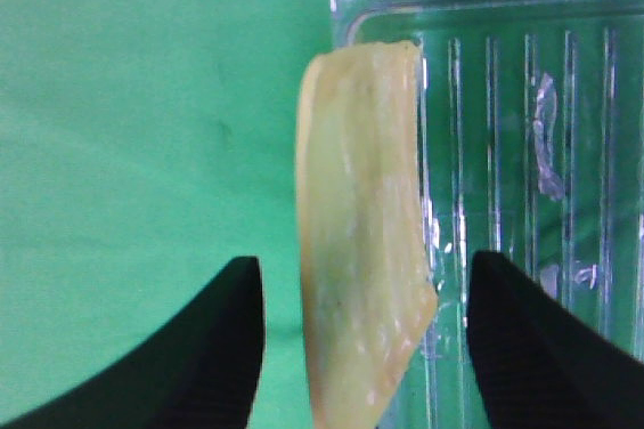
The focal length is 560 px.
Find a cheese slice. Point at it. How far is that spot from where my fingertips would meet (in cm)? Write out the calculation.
Where the fingertips would meet: pixel (362, 294), depth ~ 12.1 cm
Cheese slice: pixel (368, 296), depth ~ 13.3 cm
Forward = object depth - fingertip depth = 13.3 - 12.1 = 1.2 cm
Right of the fingertips ~ 0.2 cm
Down from the fingertips ~ 0.4 cm
Straight-line distance = sqrt(forward**2 + right**2 + down**2) = sqrt(1.2**2 + 0.2**2 + 0.4**2) = 1.3 cm
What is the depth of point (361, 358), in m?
0.128
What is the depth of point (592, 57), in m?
0.164
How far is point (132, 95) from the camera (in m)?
0.183
